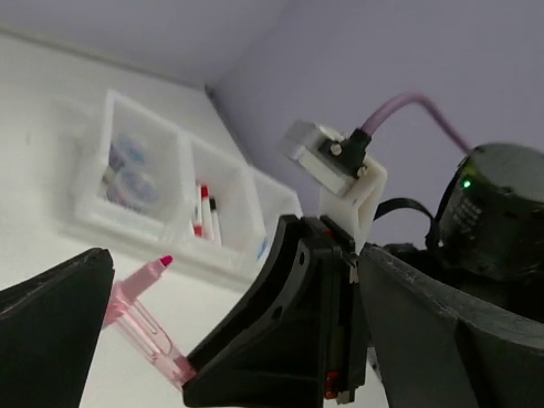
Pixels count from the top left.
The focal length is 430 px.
How far does the point at column 429, row 146 lie from the point of view of this shot in inches? Leave out the unit.
29.3
Of the two, the point at column 510, row 267 and the point at column 119, row 175, which one is farther back?
point at column 119, row 175
Depth estimate for the point at column 259, row 322, please. Report lengths in inches. Leave out the unit.
9.3
I need to know: is the point at column 139, row 377 over 7 inches from the camera?
yes
Find the distance between the point at column 114, row 243 and the camera. Report lengths in inches. Leave out the unit.
19.6
